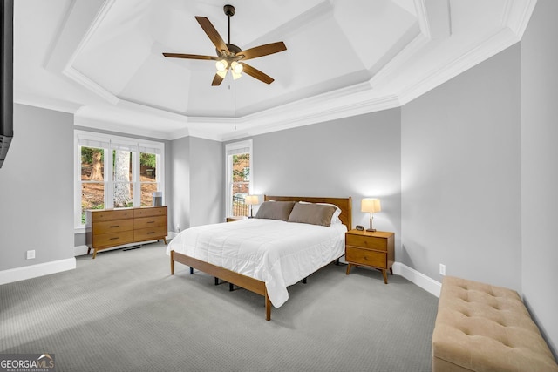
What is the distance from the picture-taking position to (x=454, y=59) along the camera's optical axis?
2.62m

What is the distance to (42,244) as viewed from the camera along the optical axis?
3738mm

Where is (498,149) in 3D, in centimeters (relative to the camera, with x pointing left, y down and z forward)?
(-206, -34, 233)

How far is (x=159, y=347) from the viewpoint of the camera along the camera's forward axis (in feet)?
6.73

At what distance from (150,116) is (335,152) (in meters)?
3.55

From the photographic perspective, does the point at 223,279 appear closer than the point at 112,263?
Yes

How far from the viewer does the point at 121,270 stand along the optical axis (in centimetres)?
387

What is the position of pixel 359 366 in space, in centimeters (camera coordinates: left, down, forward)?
(-60, 134, 183)

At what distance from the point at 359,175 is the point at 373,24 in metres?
2.16

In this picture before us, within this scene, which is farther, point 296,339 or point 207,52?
point 207,52

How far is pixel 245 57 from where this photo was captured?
2.50m

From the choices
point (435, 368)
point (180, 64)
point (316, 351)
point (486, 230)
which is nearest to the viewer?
point (435, 368)

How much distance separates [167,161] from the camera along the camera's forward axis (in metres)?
6.21

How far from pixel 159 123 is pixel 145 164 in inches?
48.1

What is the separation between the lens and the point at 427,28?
2.20m

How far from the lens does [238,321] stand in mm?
2438

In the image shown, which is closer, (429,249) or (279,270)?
(279,270)

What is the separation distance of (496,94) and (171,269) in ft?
14.5

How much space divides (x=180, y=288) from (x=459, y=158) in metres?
3.67

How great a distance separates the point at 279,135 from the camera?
17.5ft

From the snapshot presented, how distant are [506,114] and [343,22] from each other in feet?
6.31

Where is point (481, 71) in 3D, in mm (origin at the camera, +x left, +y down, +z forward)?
(-2034, -1155, 2484)

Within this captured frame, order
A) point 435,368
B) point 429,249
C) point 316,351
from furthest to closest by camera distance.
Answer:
point 429,249 > point 316,351 > point 435,368
